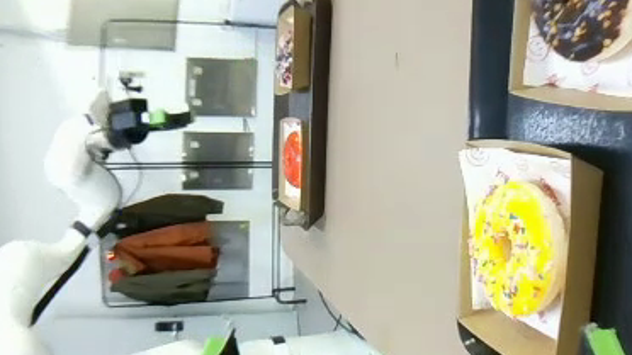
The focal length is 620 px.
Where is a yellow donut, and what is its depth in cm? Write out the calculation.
Location: (520, 238)
Opposite edges: (517, 182), (517, 316)
Size in the image = 316 - 182 = 134 px
Physical size ≈ 9.1 cm
Depth = focal length · physical size / size in the image = 620 · 9.1 / 134 = 42.1 cm
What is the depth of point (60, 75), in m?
3.909
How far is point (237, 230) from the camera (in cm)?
438.4
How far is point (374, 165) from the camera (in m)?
0.755
